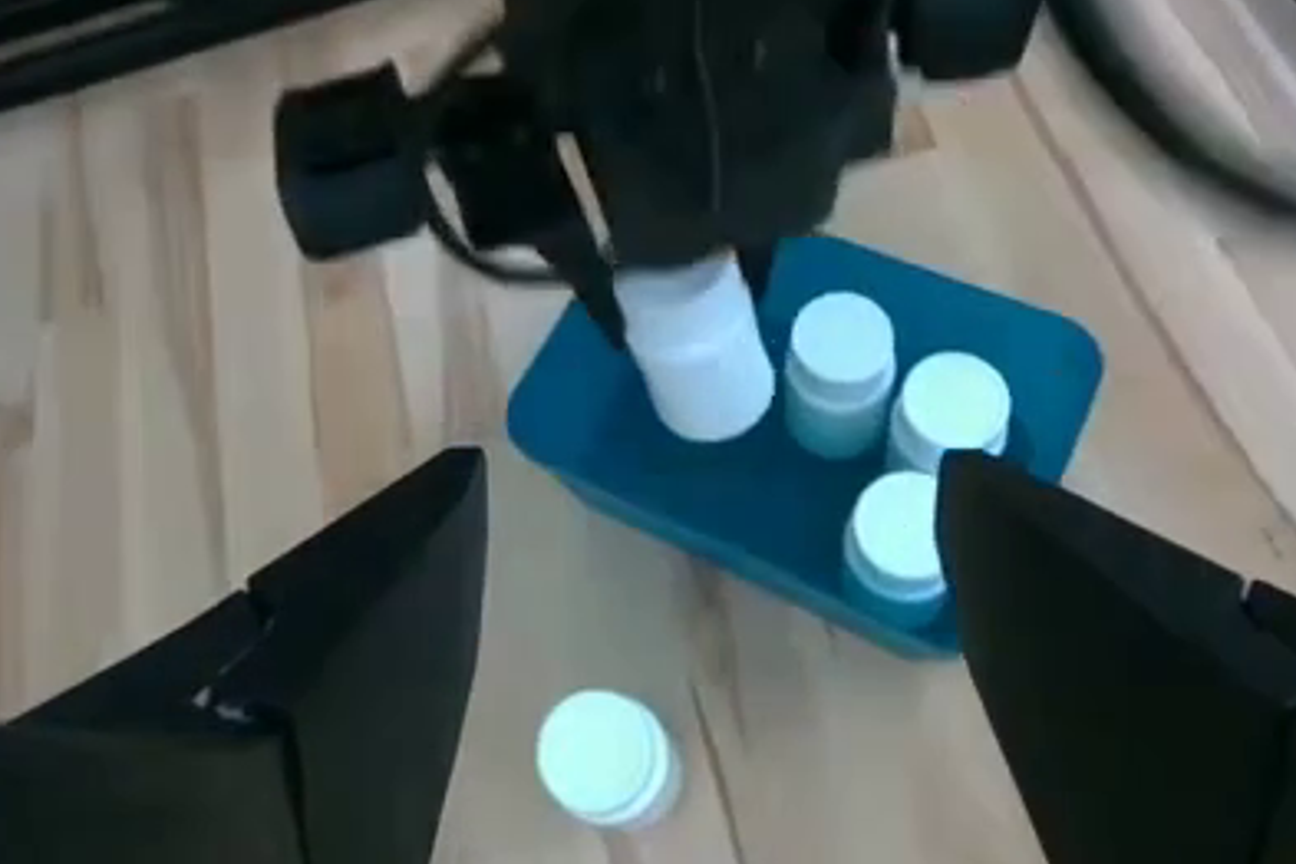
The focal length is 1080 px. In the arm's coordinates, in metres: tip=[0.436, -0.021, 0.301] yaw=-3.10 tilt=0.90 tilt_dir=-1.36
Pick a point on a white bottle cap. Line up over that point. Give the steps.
White bottle cap: at (892, 539)
Spot straight below the gripper: (846, 812)
Gap right in the picture ≈ 0.024 m
Gap up in the picture ≈ 0.073 m
Picture right, in the arm's axes = (cos(yaw), sin(yaw)) = (cos(-3.10), sin(-3.10)) = (-0.999, -0.042)
Picture up, in the arm's axes = (-sin(yaw), cos(yaw)) = (0.042, -0.999)
Move = gap right × picture right + gap up × picture up = 0.024 × (-0.999, -0.042) + 0.073 × (0.042, -0.999) = (-0.021, -0.074) m
Target = tip + move = (0.436, -0.021) + (-0.021, -0.074) = (0.415, -0.095) m
Distance to move = √((-0.021)² + (-0.074)²) = 0.077 m
Lined up already (within 0.02 m)? 0.077 ≥ 0.02, so no
